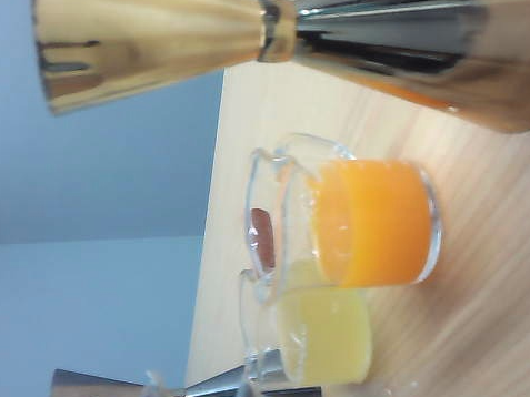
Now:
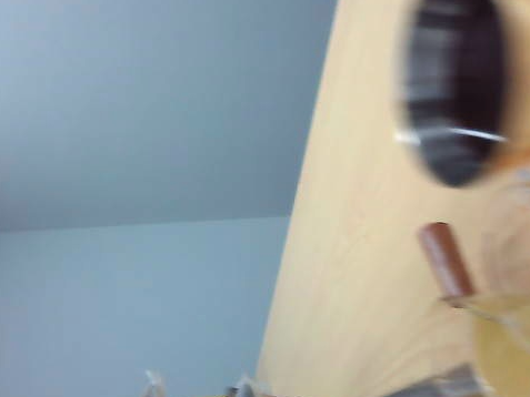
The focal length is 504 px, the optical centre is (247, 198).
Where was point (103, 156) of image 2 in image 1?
[44, 165]
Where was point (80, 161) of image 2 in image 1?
[19, 169]
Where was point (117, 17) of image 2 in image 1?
hidden
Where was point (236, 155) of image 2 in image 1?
[181, 168]
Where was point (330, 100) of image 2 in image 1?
[225, 105]
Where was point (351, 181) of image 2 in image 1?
[237, 182]
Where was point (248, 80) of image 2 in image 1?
[192, 94]
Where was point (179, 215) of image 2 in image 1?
[123, 228]
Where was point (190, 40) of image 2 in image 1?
hidden
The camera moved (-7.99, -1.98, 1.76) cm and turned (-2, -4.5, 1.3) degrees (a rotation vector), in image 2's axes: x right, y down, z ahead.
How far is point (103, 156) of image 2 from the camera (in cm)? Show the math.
Match in image 1: (44, 165)
Lens distortion: small
Without the rotation = (44, 165) rotated by (2, 4.5, -1.3) degrees = (87, 153)
Parallax in x = 87 - 103 = -16 px
Pixels from centre = 87 - 247 = -160 px
Depth = (focal length * move right - pixels from centre * move ahead) / parallax = (504 * (-7.99) - (-160) * 1.76) / (-16) = (-4026.96 - (-281.6)) / (-16) = -3745.36 / (-16) = 234.1 cm
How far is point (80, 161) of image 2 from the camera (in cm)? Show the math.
Match in image 1: (19, 169)
Lens distortion: small
Without the rotation = (19, 169) rotated by (2, 4.5, -1.3) degrees = (64, 157)
Parallax in x = 64 - 80 = -16 px
Pixels from centre = 64 - 247 = -183 px
Depth = (focal length * move right - pixels from centre * move ahead) / parallax = (504 * (-7.99) - (-183) * 1.76) / (-16) = (-4026.96 - (-322.08)) / (-16) = -3704.88 / (-16) = 231.6 cm
